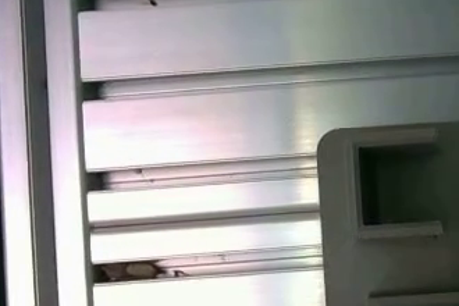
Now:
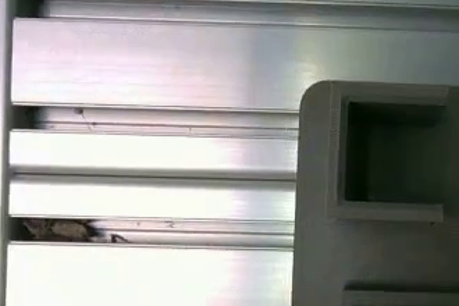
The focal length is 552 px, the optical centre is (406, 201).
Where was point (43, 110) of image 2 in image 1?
[111, 174]
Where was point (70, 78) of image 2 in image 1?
[129, 146]
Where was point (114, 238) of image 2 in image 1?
[177, 273]
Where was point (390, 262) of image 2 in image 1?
[404, 270]
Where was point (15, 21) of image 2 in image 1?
[84, 104]
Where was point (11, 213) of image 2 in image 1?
[93, 261]
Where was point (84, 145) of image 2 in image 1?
[145, 200]
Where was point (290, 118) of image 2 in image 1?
[310, 160]
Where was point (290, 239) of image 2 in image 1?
[320, 260]
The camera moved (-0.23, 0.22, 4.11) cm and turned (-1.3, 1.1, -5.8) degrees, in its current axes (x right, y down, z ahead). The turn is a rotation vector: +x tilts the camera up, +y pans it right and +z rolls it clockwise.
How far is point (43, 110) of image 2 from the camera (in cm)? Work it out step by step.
Match in image 1: (111, 174)
Lens distortion: small
Without the rotation = (111, 174) rotated by (1.3, -1.1, 5.8) degrees = (102, 130)
Disparity in x = 102 - 43 = 59 px
Pixels from centre = 102 - 406 = -304 px
Depth = (focal length * move right - pixels from centre * move ahead) / disparity = (552 * (-0.23) - (-304) * 4.11) / 59 = (-126.96 - (-1249.44)) / 59 = 1122.48 / 59 = 19.0 cm
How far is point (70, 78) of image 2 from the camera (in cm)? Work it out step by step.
Match in image 1: (129, 146)
Lens distortion: small
Without the rotation = (129, 146) rotated by (1.3, -1.1, 5.8) degrees = (122, 104)
Disparity in x = 122 - 70 = 52 px
Pixels from centre = 122 - 406 = -284 px
Depth = (focal length * move right - pixels from centre * move ahead) / disparity = (552 * (-0.23) - (-284) * 4.11) / 52 = (-126.96 - (-1167.24)) / 52 = 1040.28 / 52 = 20.0 cm
